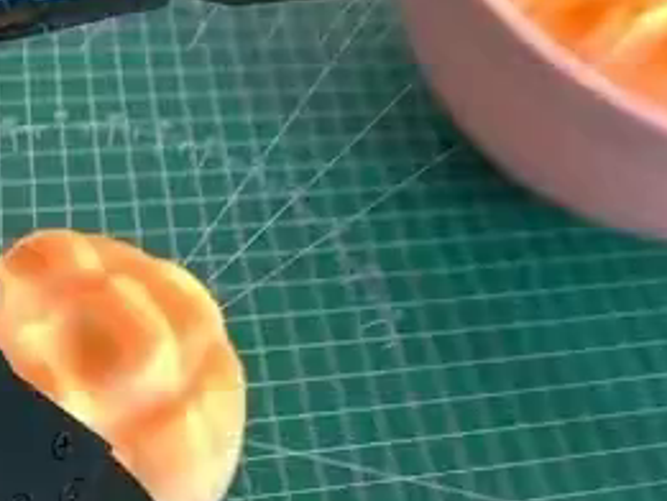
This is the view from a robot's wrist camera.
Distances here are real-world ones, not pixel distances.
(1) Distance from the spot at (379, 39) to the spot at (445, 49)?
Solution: 8.0 cm
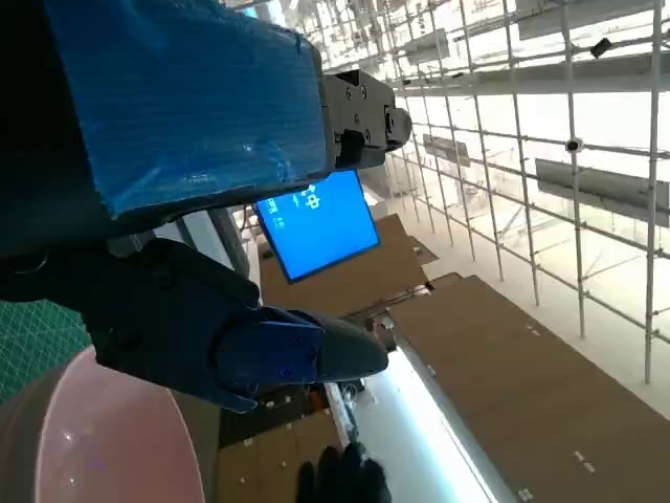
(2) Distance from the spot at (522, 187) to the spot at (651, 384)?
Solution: 187.9 cm
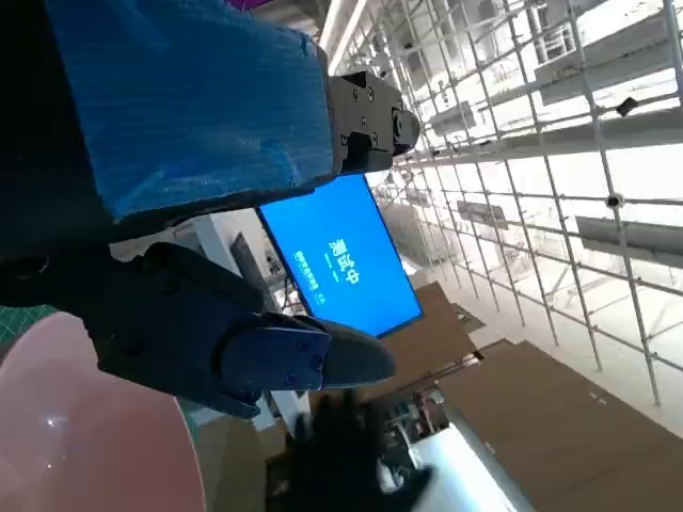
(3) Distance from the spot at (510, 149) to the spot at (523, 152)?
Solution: 19.9 cm
